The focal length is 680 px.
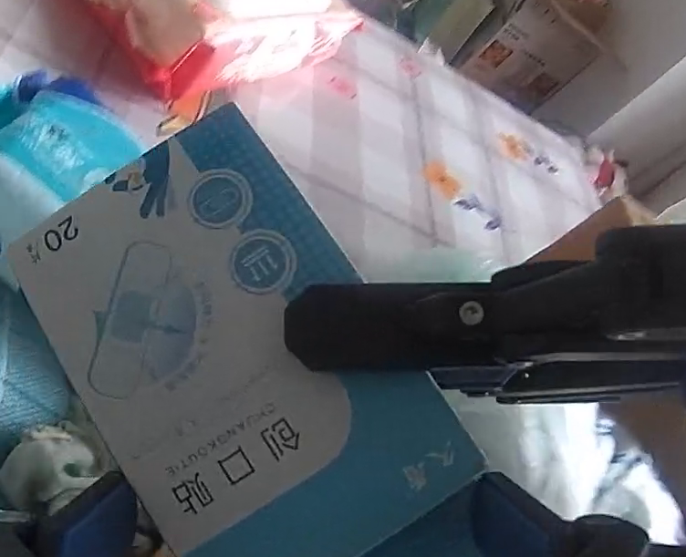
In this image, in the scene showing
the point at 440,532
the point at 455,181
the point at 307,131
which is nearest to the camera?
the point at 440,532

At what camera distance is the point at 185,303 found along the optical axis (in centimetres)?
14.7

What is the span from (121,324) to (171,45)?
0.745 feet

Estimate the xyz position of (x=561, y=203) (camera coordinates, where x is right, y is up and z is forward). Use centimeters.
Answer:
(19.6, 6.9, 58.7)

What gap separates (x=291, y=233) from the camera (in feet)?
0.497

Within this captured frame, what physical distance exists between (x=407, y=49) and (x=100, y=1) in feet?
1.020

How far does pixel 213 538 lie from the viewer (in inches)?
5.14

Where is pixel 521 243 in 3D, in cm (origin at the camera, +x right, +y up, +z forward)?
(13.4, 2.7, 50.2)

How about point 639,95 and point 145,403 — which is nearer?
point 145,403

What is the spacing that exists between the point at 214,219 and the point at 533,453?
0.128m

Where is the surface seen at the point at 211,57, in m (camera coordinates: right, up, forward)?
(-0.068, 0.116, 0.338)

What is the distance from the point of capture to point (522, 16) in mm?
1630

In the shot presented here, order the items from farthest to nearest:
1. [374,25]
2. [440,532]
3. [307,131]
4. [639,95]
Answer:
1. [639,95]
2. [374,25]
3. [307,131]
4. [440,532]

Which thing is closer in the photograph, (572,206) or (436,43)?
(572,206)

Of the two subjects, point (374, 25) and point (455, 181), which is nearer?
point (455, 181)

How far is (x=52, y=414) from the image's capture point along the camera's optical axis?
0.208m

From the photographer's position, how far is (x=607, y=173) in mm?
1637

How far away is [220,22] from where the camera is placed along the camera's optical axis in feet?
1.101

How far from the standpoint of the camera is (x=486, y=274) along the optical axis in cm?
27.2

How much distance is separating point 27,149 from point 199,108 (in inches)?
6.38

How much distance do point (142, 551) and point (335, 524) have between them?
96 millimetres

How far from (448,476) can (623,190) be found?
5.671ft

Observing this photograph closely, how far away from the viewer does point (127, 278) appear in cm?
14.9
